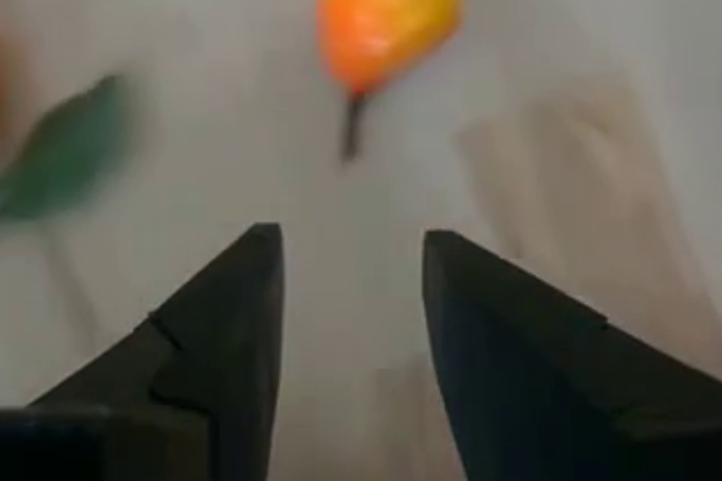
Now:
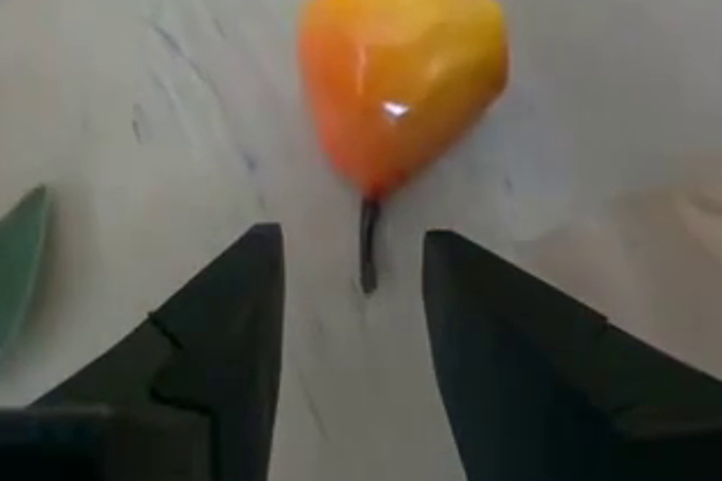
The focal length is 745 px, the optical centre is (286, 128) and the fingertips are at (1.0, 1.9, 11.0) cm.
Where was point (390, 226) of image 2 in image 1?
[368, 117]
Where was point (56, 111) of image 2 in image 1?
[128, 13]
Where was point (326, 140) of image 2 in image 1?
[329, 57]
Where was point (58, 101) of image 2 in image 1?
[129, 6]
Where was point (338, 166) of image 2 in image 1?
[335, 74]
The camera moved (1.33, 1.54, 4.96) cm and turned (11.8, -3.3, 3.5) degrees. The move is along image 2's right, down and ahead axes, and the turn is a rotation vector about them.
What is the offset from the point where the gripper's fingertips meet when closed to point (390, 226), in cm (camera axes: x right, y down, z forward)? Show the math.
Match in image 1: (368, 117)
Lens distortion: small
Corrected for the turn = (368, 117) rotated by (-11.8, 3.3, -3.5) degrees = (418, 266)
Disparity in y = 266 - 226 = 40 px
Pixels from centre = 266 - 128 = 138 px
Depth = (focal length * move down - pixels from centre * move ahead) / disparity = (745 * 1.54 - 138 * 4.96) / 40 = (1147.3 - 684.48) / 40 = 462.82 / 40 = 11.6 cm
Right of the camera = (x - centre x) * depth / focal length = (390 - 286) * 11.6 / 745 = 1.6 cm
Down from the camera = (y - centre y) * depth / focal length = (226 - 128) * 11.6 / 745 = 1.5 cm
Offset = (right, down, depth) - fingertips = (1.6, 1.5, 11.6) - (1.0, 1.9, 11.0) = (0.6, -0.4, 0.6) cm
Between the fingers? maybe
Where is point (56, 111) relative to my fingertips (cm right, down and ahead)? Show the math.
Match in image 1: (128, 13)
Lens distortion: small
Corrected for the turn = (128, 13) rotated by (-11.8, 3.3, -3.5) degrees = (172, 176)
Disparity in x = 172 - 56 = 116 px
Pixels from centre = 172 - 286 = -114 px
Depth = (focal length * move right - pixels from centre * move ahead) / disparity = (745 * 1.33 - (-114) * 4.96) / 116 = (990.85 - (-565.44)) / 116 = 1556.29 / 116 = 13.4 cm
Right of the camera = (x - centre x) * depth / focal length = (56 - 286) * 13.4 / 745 = -4.1 cm
Down from the camera = (y - centre y) * depth / focal length = (111 - 128) * 13.4 / 745 = -0.3 cm
Offset = (right, down, depth) - fingertips = (-4.1, -0.3, 13.4) - (1.0, 1.9, 11.0) = (-5.1, -2.2, 2.4) cm
Between the fingers? no
